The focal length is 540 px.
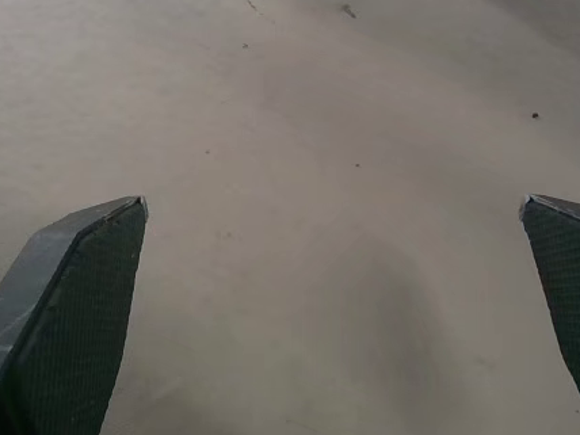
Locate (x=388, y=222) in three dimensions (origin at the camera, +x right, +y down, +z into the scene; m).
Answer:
(0.025, 0.001, 0.136)

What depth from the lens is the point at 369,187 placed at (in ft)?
0.466

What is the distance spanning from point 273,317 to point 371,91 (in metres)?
0.089

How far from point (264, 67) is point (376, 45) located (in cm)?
4.7

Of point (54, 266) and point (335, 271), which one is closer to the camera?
point (54, 266)

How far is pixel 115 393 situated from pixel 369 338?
0.052m

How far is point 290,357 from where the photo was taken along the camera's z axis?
10.8 cm

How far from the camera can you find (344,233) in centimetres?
13.0

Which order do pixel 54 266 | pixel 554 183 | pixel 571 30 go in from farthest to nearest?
pixel 571 30, pixel 554 183, pixel 54 266

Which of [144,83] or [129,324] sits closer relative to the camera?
[129,324]

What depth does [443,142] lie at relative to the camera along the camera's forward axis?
0.161m

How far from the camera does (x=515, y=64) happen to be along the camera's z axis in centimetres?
20.2

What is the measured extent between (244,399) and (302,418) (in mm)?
11

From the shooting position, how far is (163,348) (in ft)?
0.335

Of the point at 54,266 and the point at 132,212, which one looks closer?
the point at 54,266

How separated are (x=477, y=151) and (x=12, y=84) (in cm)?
13.3

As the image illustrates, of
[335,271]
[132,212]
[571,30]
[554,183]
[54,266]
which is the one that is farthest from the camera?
[571,30]

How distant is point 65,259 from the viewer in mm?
71

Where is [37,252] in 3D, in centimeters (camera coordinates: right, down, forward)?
(-3.4, 0.5, 7.2)

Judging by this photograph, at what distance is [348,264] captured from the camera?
12.5cm

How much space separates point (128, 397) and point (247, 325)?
0.087 feet

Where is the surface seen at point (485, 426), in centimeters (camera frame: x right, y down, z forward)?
(3.8, 4.1, 10.7)

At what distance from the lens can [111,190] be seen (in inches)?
4.78
